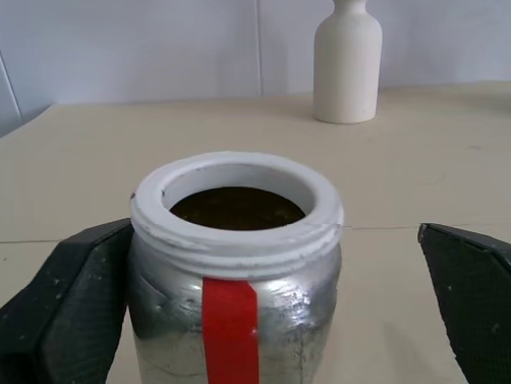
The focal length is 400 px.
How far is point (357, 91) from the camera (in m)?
0.486
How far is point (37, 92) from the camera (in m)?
0.680
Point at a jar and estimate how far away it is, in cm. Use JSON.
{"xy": [235, 320], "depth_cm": 6.6}
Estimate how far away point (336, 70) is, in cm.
48.0
